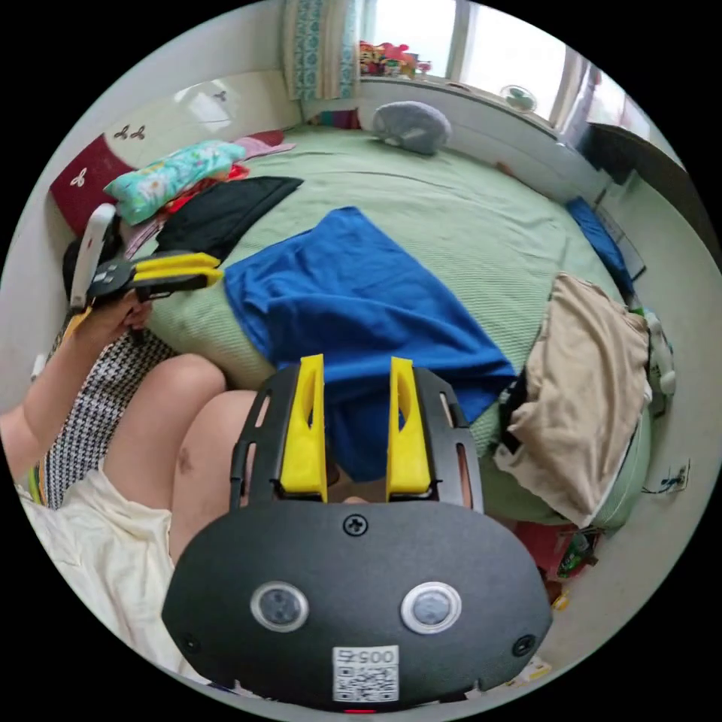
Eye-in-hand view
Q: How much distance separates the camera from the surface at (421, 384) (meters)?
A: 0.094 m
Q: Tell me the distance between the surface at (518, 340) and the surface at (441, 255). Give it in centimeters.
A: 20.0 cm
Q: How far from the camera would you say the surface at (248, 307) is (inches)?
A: 11.3 in
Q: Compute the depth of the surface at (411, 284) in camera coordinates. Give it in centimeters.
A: 30.0 cm
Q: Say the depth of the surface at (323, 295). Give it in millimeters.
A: 238 mm
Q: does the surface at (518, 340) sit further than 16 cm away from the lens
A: yes
